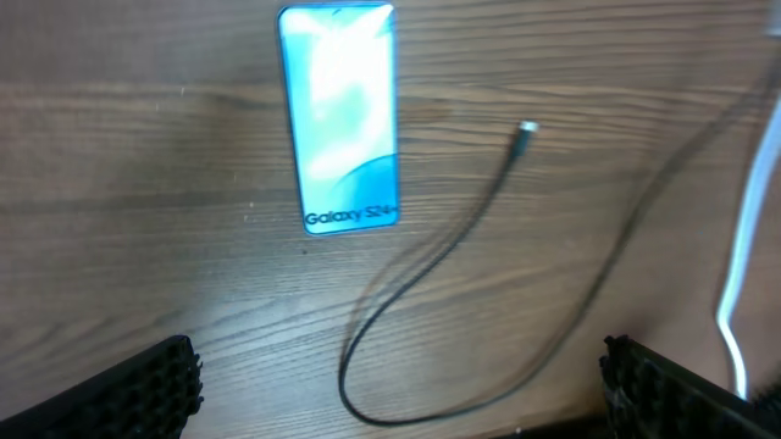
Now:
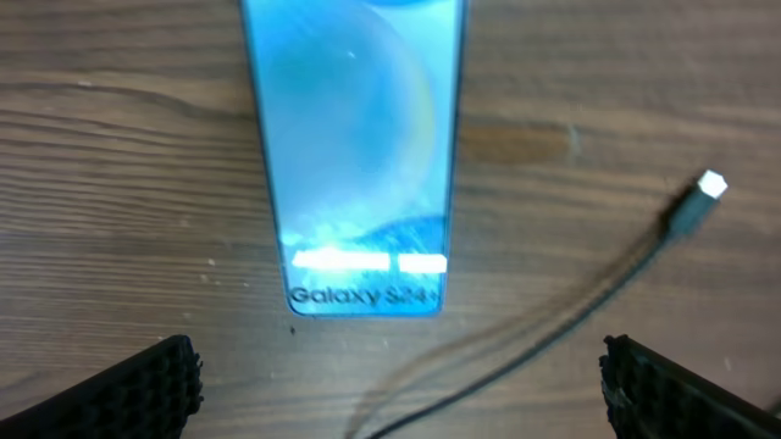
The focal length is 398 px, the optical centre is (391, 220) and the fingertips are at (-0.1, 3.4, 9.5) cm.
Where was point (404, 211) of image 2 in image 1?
[372, 153]
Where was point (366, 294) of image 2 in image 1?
[353, 213]
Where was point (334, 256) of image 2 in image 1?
[333, 187]
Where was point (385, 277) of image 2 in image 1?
[364, 199]
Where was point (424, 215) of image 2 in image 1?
[383, 155]
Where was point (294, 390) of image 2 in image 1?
[306, 305]
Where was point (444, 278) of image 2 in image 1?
[398, 196]
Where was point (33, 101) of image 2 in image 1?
[147, 104]
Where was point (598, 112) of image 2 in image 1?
[465, 91]
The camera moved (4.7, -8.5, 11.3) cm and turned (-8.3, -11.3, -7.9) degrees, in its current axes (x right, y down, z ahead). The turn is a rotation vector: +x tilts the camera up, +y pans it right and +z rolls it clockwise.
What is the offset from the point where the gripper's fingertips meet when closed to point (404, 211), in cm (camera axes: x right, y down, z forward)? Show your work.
Match in image 1: (372, 153)
Lens distortion: small
Corrected for the turn = (372, 153) rotated by (8.3, 11.3, 7.9) degrees = (466, 94)
Parallax in y = 94 - 211 = -117 px
Pixels from centre = 94 - 220 = -126 px
Depth = (focal length * move down - pixels from centre * move ahead) / parallax = (398 * (-8.5) - (-126) * 11.3) / (-117) = (-3383 - (-1423.8)) / (-117) = -1959.2 / (-117) = 16.7 cm
Right of the camera = (x - centre x) * depth / focal length = (404 - 391) * 16.7 / 398 = 0.5 cm
Down from the camera = (y - centre y) * depth / focal length = (211 - 220) * 16.7 / 398 = -0.4 cm
From the fingertips = (right, down, depth) - fingertips = (0.5, -0.4, 16.7) - (-0.1, 3.4, 9.5) = (0.6, -3.8, 7.2) cm
Between the fingers? no
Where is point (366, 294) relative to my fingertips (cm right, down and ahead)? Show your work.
Match in image 1: (353, 213)
Lens distortion: small
Corrected for the turn = (353, 213) rotated by (8.3, 11.3, 7.9) degrees = (437, 155)
Parallax in y = 155 - 294 = -139 px
Pixels from centre = 155 - 220 = -65 px
Depth = (focal length * move down - pixels from centre * move ahead) / parallax = (398 * (-8.5) - (-65) * 11.3) / (-139) = (-3383 - (-734.5)) / (-139) = -2648.5 / (-139) = 19.1 cm
Right of the camera = (x - centre x) * depth / focal length = (366 - 391) * 19.1 / 398 = -1.2 cm
Down from the camera = (y - centre y) * depth / focal length = (294 - 220) * 19.1 / 398 = 3.6 cm
From the fingertips = (right, down, depth) - fingertips = (-1.2, 3.6, 19.1) - (-0.1, 3.4, 9.5) = (-1.1, 0.2, 9.6) cm
Between the fingers? no
